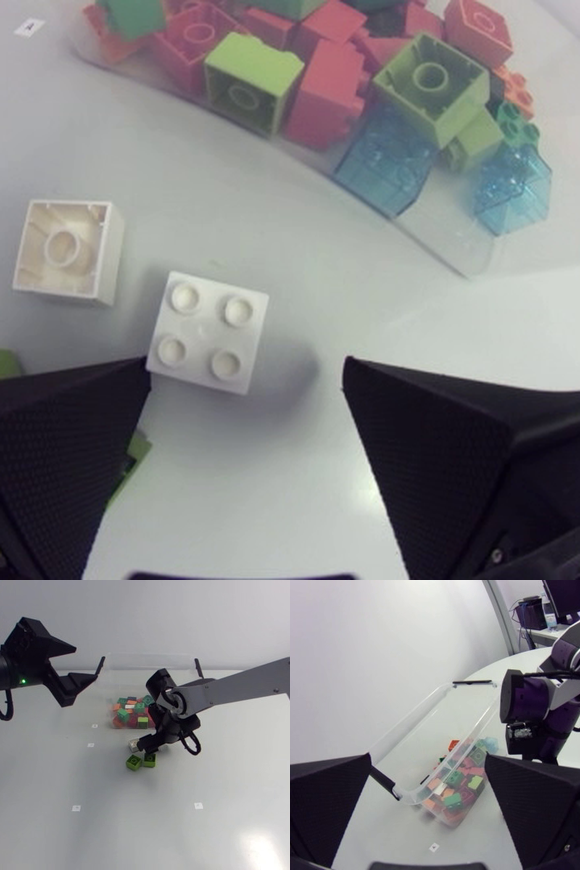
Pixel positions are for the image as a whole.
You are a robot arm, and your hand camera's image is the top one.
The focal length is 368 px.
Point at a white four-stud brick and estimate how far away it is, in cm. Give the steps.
Location: (210, 330)
Opposite edges: (157, 321), (259, 346)
Span in pixels = sqrt((259 - 157)^2 + (346 - 321)^2) = 105 px
Physical span: about 3.1 cm
Depth = focal length * physical span / span in pixels = 368 * 3.1 / 105 = 10.9 cm
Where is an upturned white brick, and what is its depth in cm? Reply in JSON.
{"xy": [68, 250], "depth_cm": 10.8}
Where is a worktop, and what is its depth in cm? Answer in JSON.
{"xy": [427, 347], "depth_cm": 13.1}
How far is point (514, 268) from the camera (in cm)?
10.8
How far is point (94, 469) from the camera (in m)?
0.070
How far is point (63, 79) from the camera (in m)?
0.146
